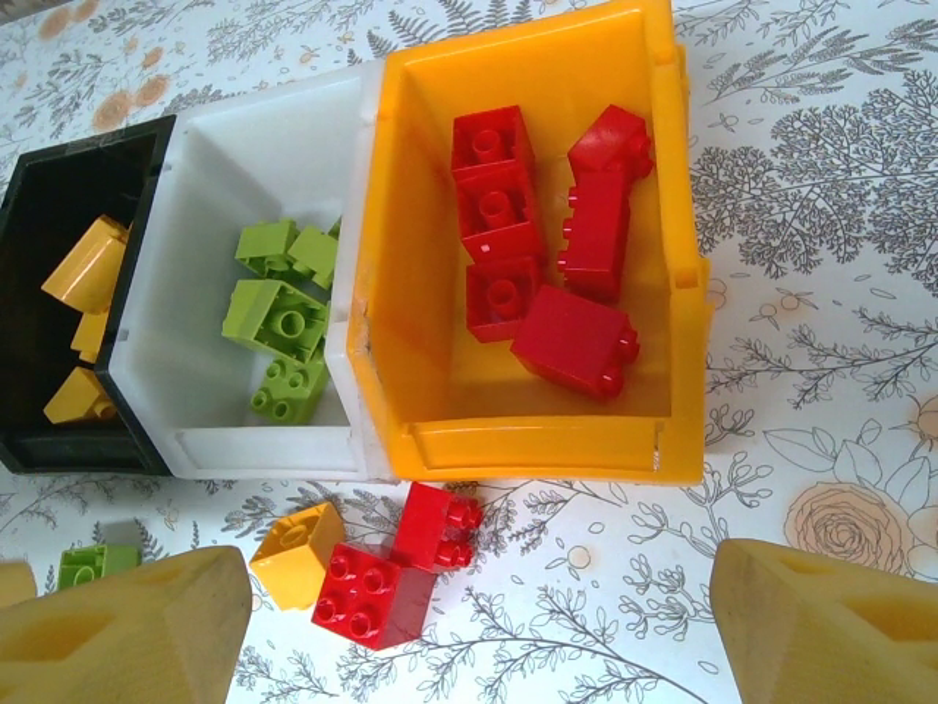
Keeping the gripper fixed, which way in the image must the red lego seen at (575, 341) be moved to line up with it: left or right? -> left
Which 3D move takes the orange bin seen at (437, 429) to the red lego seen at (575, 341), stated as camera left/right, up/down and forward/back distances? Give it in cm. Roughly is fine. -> right 5cm, up 3cm and forward 1cm
